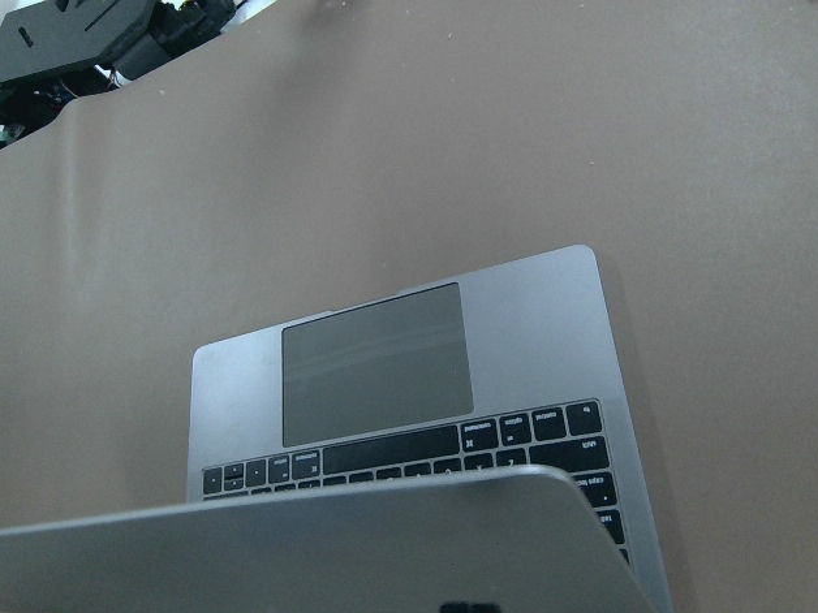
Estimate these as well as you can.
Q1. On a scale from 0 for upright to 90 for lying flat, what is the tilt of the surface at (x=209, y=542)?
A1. 25°

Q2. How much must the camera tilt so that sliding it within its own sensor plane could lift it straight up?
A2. 58°

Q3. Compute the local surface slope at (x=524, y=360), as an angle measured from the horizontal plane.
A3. 1°

